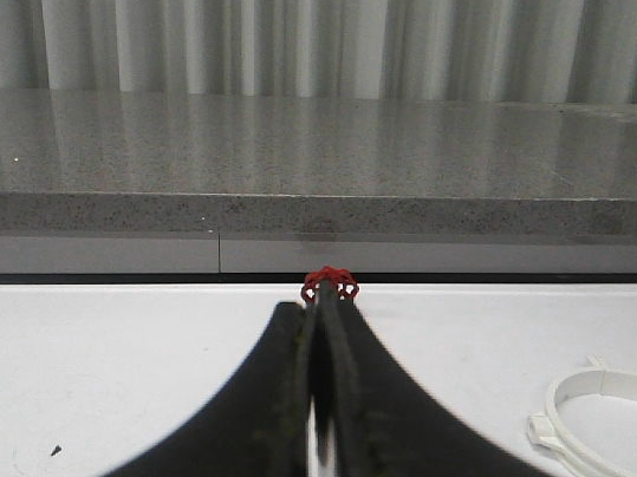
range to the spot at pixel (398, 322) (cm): 53.2
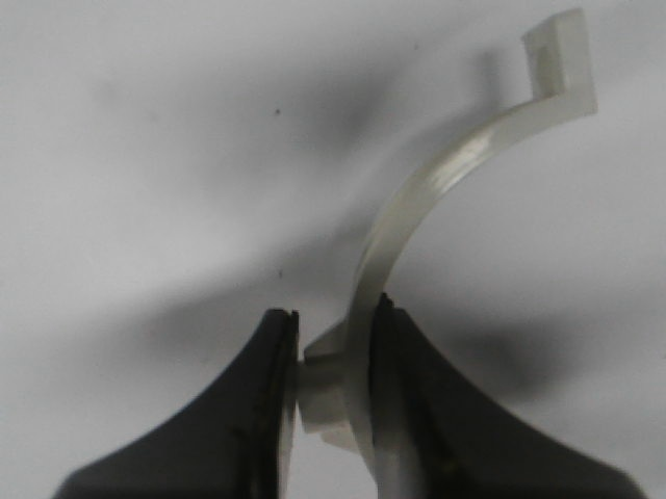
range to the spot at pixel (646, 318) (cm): 15.9
